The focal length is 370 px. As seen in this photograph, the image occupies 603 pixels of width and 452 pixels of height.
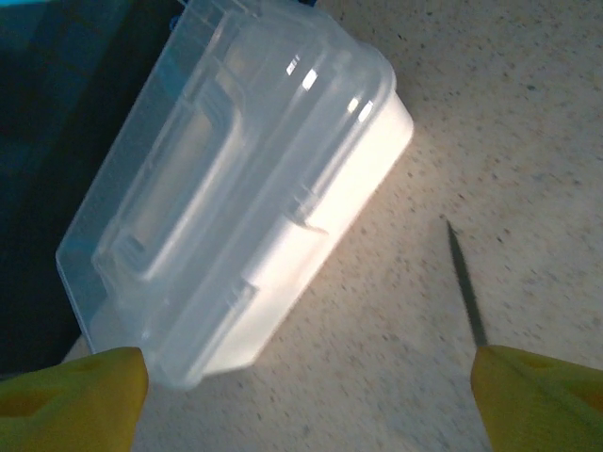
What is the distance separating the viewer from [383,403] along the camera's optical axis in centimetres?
25.0

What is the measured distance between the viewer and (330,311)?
0.939 ft

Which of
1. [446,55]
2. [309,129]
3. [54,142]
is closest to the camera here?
[309,129]

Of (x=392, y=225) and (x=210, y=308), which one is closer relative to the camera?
(x=210, y=308)

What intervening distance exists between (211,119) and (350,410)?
217 mm

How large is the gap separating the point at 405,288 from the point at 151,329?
17.2 centimetres

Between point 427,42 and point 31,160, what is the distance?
361mm

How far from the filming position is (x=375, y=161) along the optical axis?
25.1 centimetres

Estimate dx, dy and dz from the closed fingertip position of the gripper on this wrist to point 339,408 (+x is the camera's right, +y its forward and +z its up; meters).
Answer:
(0.025, 0.174, -0.095)

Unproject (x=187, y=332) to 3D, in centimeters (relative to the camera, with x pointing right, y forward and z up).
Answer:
(-7.5, 24.1, -6.8)

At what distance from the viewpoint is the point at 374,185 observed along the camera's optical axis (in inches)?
10.75

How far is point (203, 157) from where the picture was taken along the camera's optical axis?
210mm

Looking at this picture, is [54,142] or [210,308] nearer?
[210,308]

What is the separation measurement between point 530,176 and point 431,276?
8.7cm

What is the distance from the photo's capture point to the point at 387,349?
10.06 inches

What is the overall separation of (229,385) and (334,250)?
15.6cm

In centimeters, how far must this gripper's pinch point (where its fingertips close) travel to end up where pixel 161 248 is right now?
15.4

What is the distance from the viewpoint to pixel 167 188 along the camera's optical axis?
9.02 inches

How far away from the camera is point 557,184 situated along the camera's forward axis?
0.22 m

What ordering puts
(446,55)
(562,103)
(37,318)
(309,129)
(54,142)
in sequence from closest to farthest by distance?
(309,129), (562,103), (446,55), (54,142), (37,318)

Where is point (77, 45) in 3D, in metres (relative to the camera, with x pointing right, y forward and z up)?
(-0.185, 0.300, 0.152)

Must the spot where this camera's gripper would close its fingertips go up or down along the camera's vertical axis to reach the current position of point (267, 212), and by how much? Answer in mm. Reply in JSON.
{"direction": "up", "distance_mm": 45}

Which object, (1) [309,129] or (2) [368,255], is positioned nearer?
(1) [309,129]

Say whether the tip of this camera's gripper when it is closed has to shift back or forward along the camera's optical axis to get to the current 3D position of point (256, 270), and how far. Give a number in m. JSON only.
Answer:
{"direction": "forward", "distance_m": 0.134}

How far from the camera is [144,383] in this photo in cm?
9.3

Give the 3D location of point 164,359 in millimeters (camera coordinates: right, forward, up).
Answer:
(-94, 250, -88)

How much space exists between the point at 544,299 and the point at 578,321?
19 millimetres
